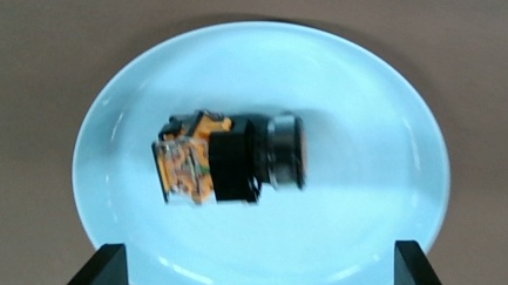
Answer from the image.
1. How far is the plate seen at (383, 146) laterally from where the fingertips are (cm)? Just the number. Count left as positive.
-5.7
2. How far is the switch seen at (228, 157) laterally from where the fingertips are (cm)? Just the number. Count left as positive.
1.8
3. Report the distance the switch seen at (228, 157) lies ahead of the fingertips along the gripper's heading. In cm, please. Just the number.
4.1
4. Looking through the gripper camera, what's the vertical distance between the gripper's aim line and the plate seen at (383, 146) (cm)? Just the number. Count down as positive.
-2.2
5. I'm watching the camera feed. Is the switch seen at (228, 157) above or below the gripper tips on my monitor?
above
